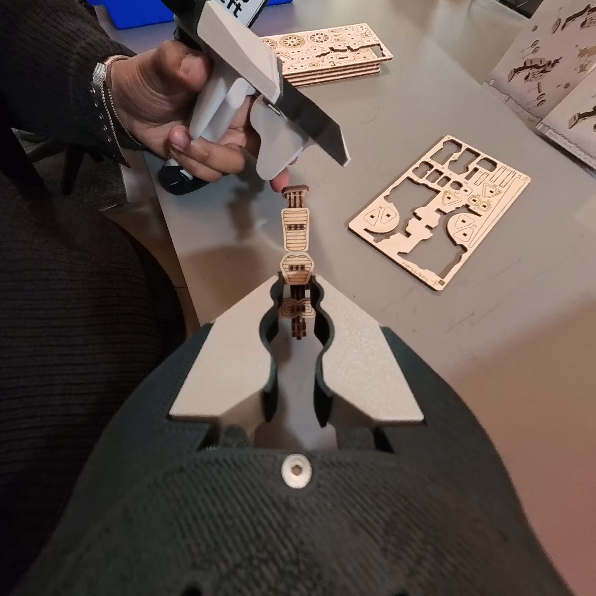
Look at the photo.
i need the depth for the counter near (419, 338) Answer: 7.0 in
Say the depth of the point at (301, 214). Answer: 5.3 in
Work out how far the wooden model assembly near (295, 238) is from the camera's viewpoint. Answer: 5.3 in
So how far away from us is the point at (319, 229) in this picture? Answer: 8.5 in
